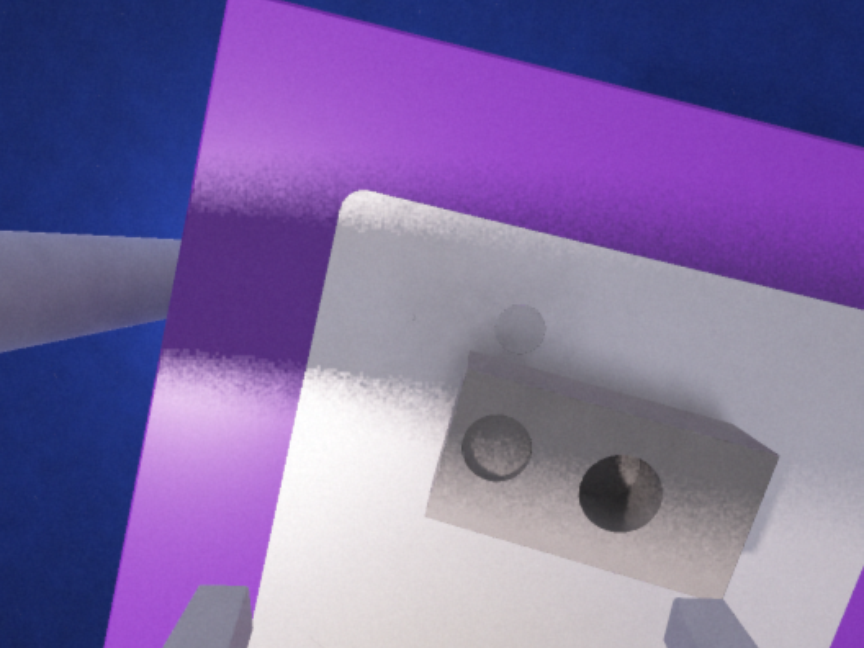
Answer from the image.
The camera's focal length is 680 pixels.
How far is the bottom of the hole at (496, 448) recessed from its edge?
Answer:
7mm
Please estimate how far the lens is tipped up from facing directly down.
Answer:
7 degrees
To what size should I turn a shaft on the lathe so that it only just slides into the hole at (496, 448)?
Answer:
29mm
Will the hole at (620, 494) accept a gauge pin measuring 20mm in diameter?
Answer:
yes
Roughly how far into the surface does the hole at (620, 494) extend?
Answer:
41mm
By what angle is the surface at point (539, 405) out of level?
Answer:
0 degrees
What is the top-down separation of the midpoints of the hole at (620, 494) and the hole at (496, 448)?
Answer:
55mm
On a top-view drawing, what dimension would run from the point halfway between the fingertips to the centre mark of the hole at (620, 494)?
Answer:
69mm
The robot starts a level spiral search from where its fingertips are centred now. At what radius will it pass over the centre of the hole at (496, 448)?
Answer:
16mm
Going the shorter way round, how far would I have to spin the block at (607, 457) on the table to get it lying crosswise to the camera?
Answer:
15 degrees
